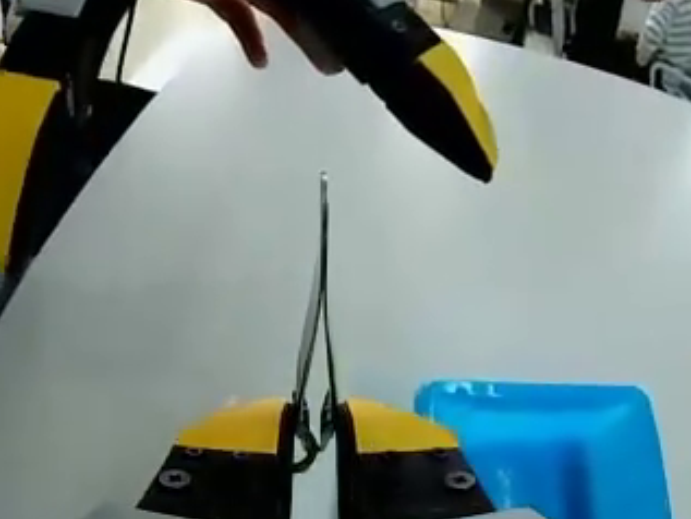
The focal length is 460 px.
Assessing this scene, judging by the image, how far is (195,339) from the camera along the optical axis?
238mm

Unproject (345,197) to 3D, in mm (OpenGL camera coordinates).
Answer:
(0, 45, -336)

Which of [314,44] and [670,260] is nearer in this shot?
[314,44]

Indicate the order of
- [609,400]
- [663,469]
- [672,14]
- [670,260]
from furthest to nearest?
[672,14] → [670,260] → [609,400] → [663,469]

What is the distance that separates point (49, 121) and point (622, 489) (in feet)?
0.89

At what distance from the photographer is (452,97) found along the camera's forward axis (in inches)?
5.65

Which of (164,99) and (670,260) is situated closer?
(670,260)

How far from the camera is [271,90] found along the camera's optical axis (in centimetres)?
43.2

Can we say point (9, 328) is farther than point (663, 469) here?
Yes

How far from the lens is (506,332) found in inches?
10.72

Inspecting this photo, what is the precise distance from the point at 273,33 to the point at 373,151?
0.925ft

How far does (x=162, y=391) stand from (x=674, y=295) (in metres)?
0.38

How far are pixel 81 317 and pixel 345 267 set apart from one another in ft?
0.54

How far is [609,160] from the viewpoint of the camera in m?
0.44

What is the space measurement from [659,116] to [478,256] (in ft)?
1.70

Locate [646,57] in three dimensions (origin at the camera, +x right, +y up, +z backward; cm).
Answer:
(133.5, 81.8, -155.5)

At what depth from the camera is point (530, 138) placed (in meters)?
0.44

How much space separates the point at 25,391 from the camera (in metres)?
0.19

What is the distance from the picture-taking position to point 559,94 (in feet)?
1.78

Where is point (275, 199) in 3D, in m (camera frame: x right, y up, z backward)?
(-0.050, 0.042, -0.323)

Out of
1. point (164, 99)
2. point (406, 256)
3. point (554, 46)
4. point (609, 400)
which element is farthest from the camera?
point (554, 46)

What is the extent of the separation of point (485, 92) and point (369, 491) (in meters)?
0.51

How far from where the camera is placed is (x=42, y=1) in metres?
0.09
